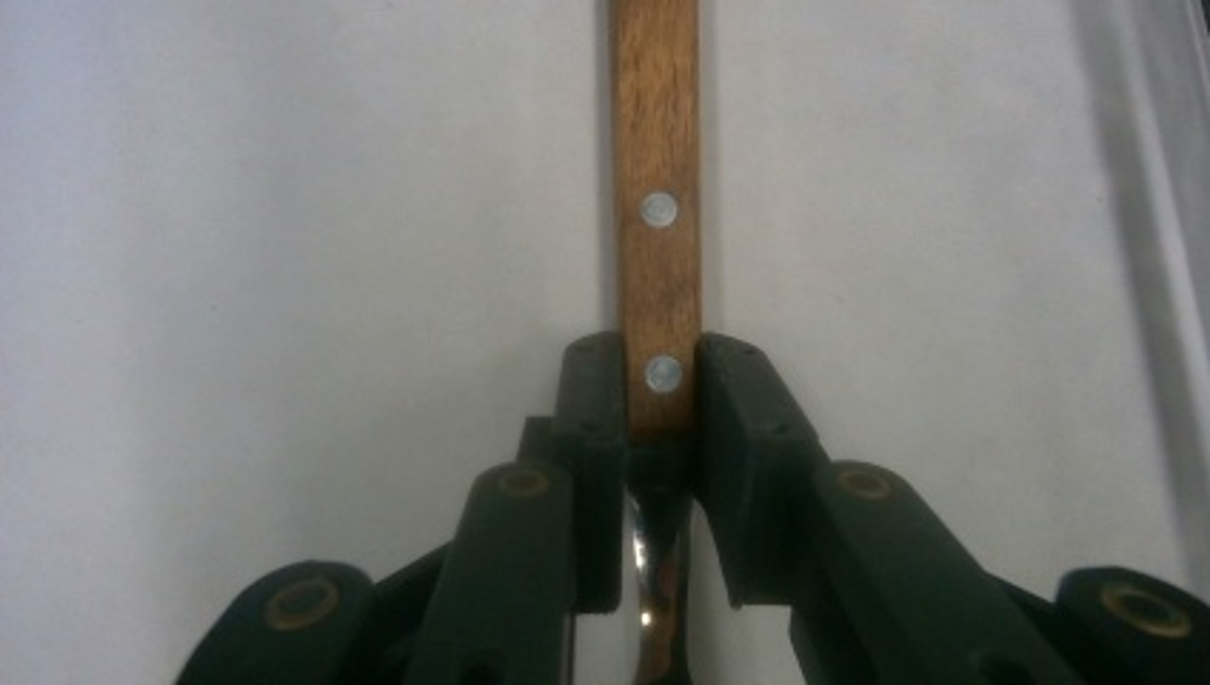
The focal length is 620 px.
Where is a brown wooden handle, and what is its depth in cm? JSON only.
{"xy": [652, 35], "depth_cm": 8.5}
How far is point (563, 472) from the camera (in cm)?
6.9
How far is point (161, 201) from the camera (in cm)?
11.0
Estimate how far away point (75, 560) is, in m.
0.106
